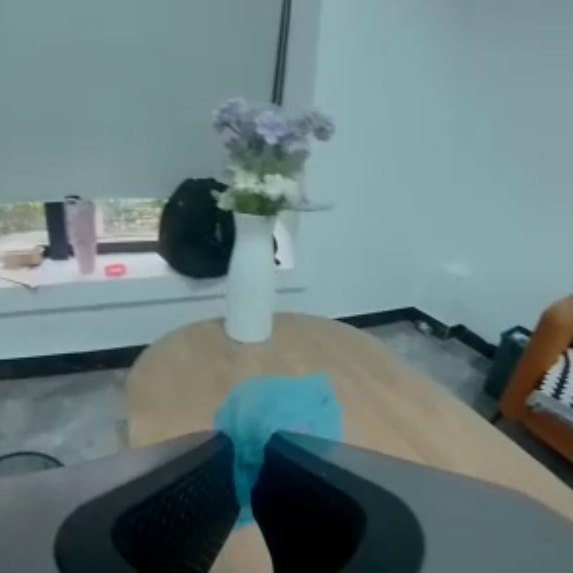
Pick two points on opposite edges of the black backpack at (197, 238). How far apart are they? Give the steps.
Actual size ≈ 33.8 cm
Endpoints: (197, 179), (197, 276)
Apparent size = 276 − 179 = 97 px
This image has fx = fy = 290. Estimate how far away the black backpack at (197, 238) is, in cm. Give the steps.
Distance = focal length × actual size ÷ apparent size = 290 × 33.8 ÷ 97 = 101.1 cm
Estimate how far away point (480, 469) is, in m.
0.295
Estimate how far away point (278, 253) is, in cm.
119.1
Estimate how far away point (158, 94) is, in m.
0.969
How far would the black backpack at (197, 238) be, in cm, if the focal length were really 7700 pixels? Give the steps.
Distance = focal length × actual size ÷ apparent size = 7700 × 33.8 ÷ 97 = 2683.1 cm
